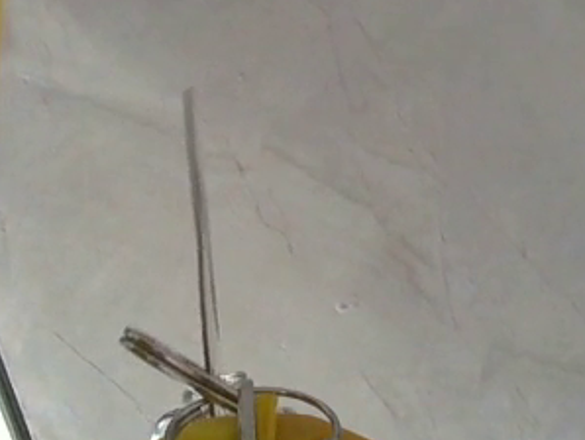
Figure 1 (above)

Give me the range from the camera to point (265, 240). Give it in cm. 39.5
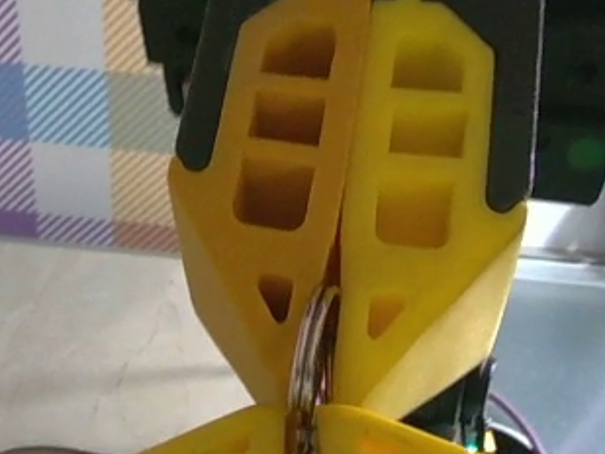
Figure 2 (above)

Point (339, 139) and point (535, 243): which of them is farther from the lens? point (535, 243)
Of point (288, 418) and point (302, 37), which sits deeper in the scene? point (302, 37)
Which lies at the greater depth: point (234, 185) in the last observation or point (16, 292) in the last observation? point (16, 292) in the last observation
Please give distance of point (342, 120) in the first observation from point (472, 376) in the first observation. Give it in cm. 14.4
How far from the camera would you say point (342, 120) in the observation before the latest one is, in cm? 41.1
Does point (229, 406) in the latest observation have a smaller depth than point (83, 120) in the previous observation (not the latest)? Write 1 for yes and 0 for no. 0
